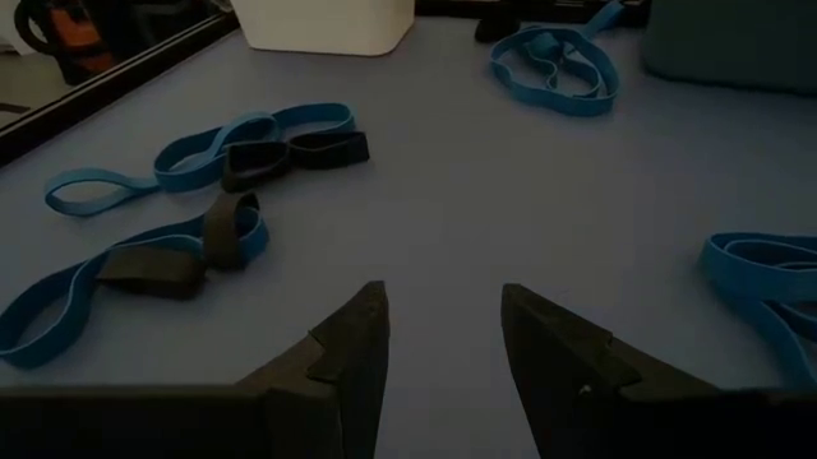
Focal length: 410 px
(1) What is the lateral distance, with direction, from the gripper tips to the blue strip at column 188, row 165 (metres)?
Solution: left by 0.176 metres
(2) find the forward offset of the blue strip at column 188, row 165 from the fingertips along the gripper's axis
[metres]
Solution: 0.206 metres
